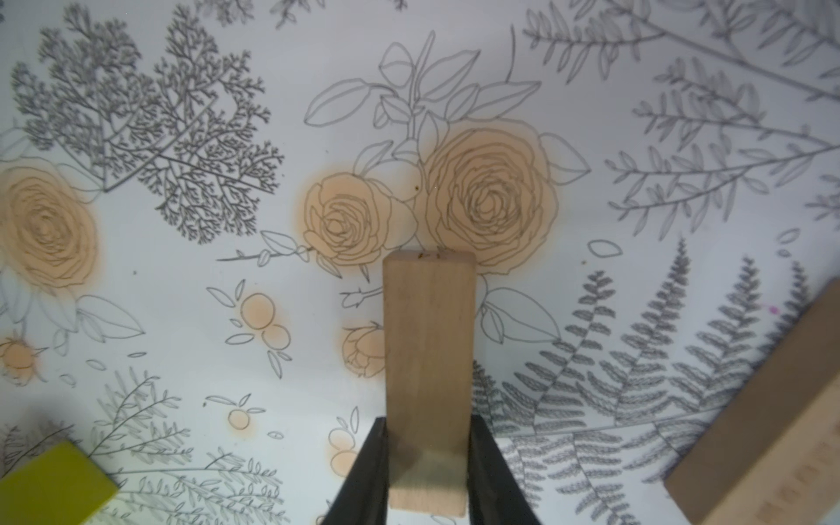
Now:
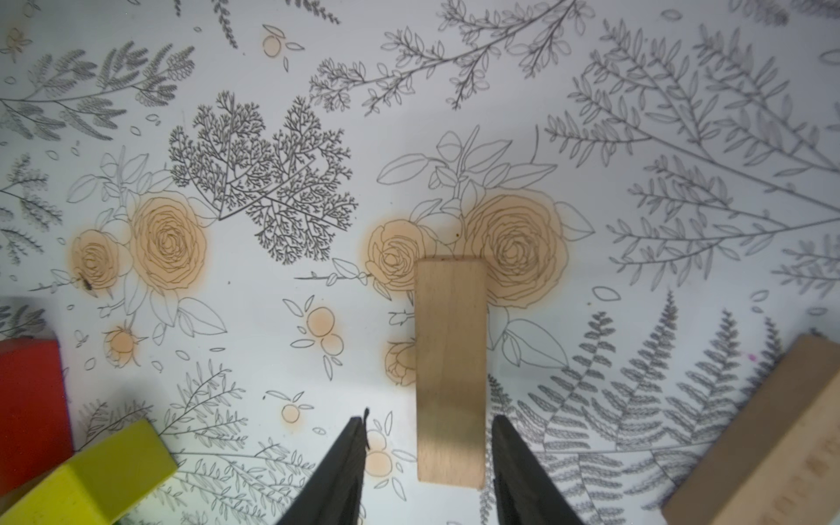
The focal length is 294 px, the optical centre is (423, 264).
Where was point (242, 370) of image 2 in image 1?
[172, 376]
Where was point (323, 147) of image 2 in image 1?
[226, 79]
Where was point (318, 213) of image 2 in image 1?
[233, 172]
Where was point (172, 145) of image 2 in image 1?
[17, 90]
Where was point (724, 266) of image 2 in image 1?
[749, 202]
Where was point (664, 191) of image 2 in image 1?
[679, 109]
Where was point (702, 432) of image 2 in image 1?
[712, 398]
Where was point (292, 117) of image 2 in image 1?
[175, 37]
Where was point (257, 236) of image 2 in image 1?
[160, 210]
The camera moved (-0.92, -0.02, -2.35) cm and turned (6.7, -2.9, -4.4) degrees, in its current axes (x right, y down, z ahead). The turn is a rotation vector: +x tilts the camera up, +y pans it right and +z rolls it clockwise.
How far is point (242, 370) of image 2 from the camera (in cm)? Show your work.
In image 1: (172, 376)
Lens distortion: small
Corrected for the turn = (172, 376) rotated by (-6.7, 2.9, 4.4) degrees = (176, 392)
Disparity in x = 176 − 242 = -66 px
Pixels from centre = 176 − 423 = -247 px
Depth = (focal length × move right − pixels from centre × move ahead) ÷ disparity = (294 × (-0.92) − (-247) × (-2.35)) ÷ (-66) = (-270.48 − 580.45) ÷ (-66) = -850.93 ÷ (-66) = 12.9 cm
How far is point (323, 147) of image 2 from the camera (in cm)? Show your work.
In image 1: (226, 79)
Lens distortion: small, but non-square pixels can throw off triangulation
Depth by eye ≈ 11.7 cm
